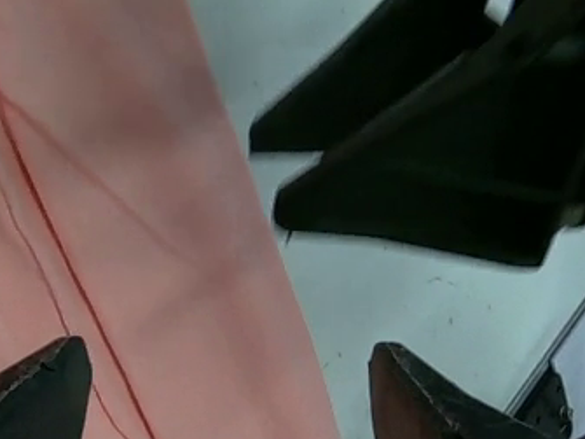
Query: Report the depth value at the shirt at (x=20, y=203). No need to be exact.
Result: That's 26cm.
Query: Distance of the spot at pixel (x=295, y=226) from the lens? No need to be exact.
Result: Estimated at 20cm.
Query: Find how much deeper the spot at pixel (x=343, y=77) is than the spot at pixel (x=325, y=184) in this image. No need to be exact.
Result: by 4cm
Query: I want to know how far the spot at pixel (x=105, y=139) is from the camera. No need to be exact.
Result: I'd say 29cm.
